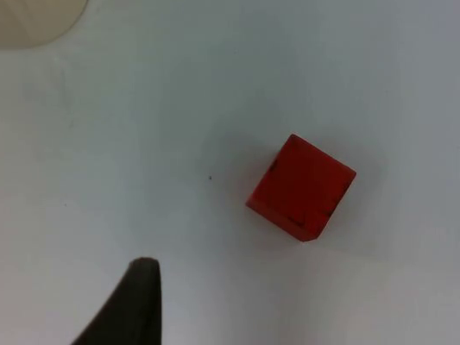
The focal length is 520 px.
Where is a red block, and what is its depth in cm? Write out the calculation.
Location: (302, 187)
Opposite edges: (269, 167), (334, 210)
Apparent size = √((334 − 269)² + (210 − 167)²) = 78 px
Physical size ≈ 4.9 cm
Distance from the camera = focal length × physical size / apparent size = 520 × 4.9 / 78 = 32.7 cm
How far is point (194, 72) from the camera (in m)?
0.415
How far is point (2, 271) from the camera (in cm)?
38.5
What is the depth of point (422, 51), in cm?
41.2
